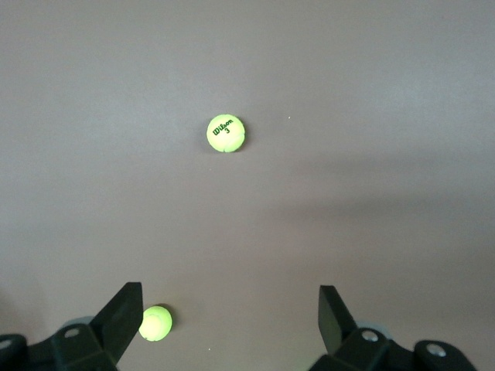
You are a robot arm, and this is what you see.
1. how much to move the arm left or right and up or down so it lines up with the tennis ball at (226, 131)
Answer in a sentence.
Shift 3.1 cm to the left and 13.1 cm up.
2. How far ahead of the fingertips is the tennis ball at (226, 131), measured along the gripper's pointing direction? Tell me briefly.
Close to 36.9 cm.
